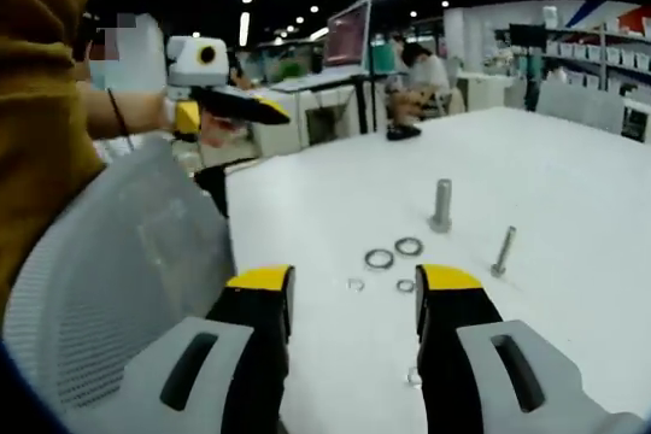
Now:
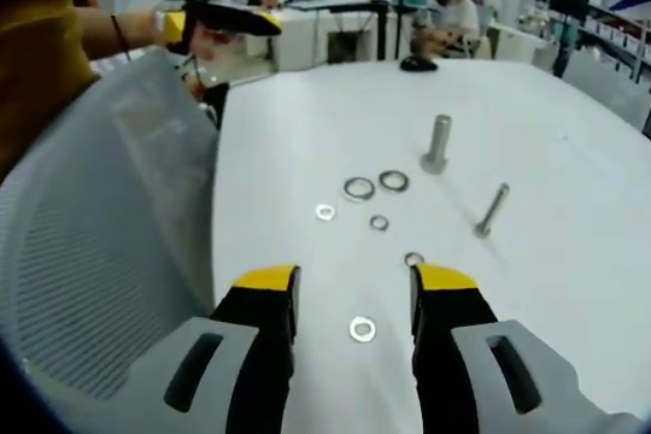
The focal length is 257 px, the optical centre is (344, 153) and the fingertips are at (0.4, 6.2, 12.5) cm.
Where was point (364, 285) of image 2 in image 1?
[397, 345]
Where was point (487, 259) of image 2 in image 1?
[506, 292]
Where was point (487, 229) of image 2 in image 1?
[502, 268]
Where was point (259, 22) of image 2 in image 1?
[265, 110]
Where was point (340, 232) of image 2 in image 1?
[370, 299]
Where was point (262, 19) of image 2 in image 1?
[268, 108]
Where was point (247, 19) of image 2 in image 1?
[253, 107]
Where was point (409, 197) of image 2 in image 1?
[425, 258]
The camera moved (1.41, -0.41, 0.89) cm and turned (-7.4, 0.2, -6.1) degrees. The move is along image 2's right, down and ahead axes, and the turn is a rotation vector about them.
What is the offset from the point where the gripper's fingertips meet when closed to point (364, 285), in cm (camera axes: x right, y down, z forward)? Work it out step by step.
In image 1: (397, 345)
Lens distortion: too large to triangulate
Depth by eye ≈ 17.9 cm
Right of the camera ≈ 1.6 cm
Down from the camera ≈ 10.1 cm
From the fingertips = (right, down, depth) - fingertips = (1.6, 10.1, 17.9) - (0.4, 6.2, 12.5) = (1.2, 3.9, 5.4) cm
Would closing now pinch that exact spot? no
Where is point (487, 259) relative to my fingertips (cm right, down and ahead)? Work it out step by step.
In image 1: (506, 292)
Lens distortion: too large to triangulate
Depth by eye ≈ 18.8 cm
Right of the camera ≈ 12.7 cm
Down from the camera ≈ 9.4 cm
From the fingertips = (right, down, depth) - fingertips = (12.7, 9.4, 18.8) - (0.4, 6.2, 12.5) = (12.3, 3.2, 6.3) cm
Would closing now pinch that exact spot? no
